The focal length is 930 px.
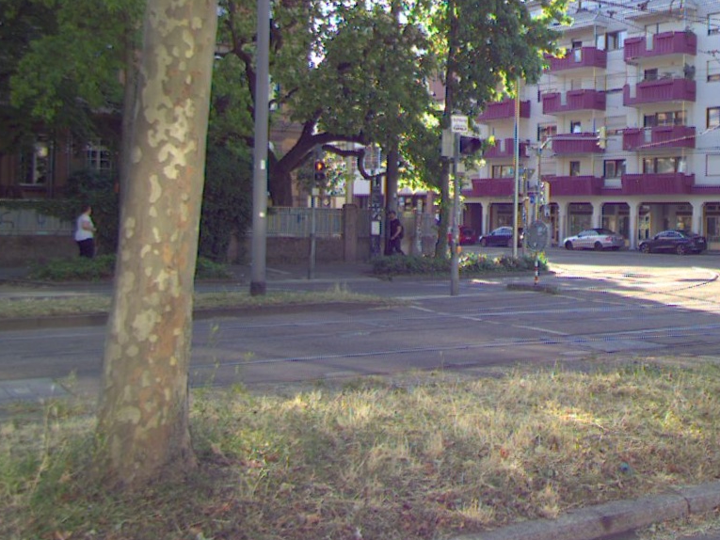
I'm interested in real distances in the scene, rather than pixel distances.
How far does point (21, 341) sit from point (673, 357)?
7.48m

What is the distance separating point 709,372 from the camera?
24.4ft

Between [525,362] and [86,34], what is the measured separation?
15576mm

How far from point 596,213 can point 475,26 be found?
36598mm

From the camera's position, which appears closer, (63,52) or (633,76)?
(63,52)

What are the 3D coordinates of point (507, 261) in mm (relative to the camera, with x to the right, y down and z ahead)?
(4569, -256, 28348)

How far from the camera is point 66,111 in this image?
30.8 m

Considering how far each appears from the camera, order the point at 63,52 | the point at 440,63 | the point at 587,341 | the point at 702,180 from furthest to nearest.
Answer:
the point at 702,180 > the point at 440,63 > the point at 63,52 > the point at 587,341

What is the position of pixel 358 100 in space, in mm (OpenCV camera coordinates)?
(-20, -4584, 26092)

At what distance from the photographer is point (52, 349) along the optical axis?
10972 millimetres

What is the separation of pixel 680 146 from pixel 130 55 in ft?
181

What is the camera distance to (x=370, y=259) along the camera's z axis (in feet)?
89.1

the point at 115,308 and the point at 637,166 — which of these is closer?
the point at 115,308

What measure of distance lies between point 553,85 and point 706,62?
12862mm

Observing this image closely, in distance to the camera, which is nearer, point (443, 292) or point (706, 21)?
point (443, 292)

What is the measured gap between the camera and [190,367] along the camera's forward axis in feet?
31.7

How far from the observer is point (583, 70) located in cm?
6154

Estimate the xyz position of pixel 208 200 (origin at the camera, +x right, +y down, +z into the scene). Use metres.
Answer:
(-4.34, -1.99, 28.11)

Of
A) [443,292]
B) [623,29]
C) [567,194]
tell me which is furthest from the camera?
[567,194]

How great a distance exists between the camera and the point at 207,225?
28.5 metres

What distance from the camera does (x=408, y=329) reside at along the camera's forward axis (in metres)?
12.5

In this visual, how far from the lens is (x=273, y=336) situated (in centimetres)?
1188

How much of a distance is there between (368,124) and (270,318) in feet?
48.2
